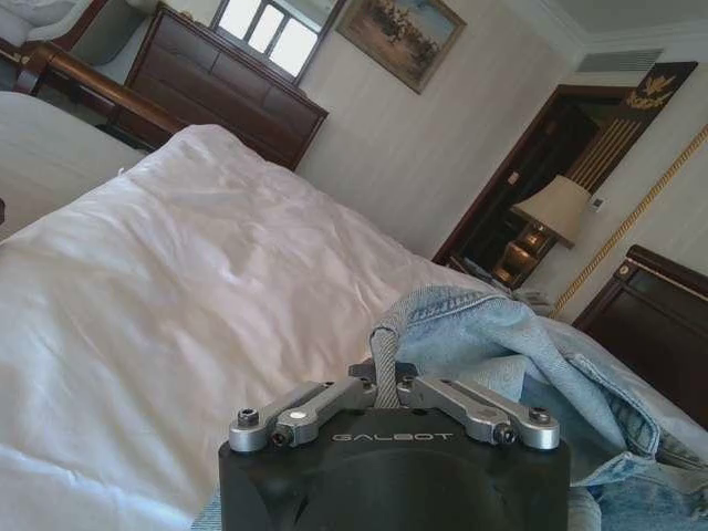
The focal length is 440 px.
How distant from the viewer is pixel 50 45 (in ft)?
4.333

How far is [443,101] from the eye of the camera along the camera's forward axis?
3502mm

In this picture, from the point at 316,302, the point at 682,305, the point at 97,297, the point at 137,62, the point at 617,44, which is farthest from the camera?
the point at 617,44

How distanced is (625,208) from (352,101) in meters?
2.046

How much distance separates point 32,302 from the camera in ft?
1.050

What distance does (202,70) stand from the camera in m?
2.680

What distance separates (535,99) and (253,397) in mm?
3921

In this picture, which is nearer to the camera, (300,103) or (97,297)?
(97,297)

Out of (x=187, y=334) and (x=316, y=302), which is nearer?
(x=187, y=334)

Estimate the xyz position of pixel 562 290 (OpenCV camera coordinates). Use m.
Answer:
(1.231, 0.119, 2.585)

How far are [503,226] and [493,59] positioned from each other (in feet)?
4.496

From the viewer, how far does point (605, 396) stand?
0.829ft

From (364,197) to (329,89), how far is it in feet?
2.961

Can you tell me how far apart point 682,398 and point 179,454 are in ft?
6.901

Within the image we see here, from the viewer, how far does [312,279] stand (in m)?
0.749

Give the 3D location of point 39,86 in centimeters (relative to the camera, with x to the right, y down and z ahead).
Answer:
(-96.0, -55.8, 131.5)

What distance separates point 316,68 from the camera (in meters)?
3.233

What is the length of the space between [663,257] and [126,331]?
2395 millimetres

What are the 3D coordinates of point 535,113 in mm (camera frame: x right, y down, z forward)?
(1529, -1332, 3680)

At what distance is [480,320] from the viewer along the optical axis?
25.1 centimetres

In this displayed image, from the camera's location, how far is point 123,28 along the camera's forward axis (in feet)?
8.549

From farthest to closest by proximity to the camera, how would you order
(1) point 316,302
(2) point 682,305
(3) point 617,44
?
(3) point 617,44
(2) point 682,305
(1) point 316,302

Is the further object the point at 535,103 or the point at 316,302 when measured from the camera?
the point at 535,103
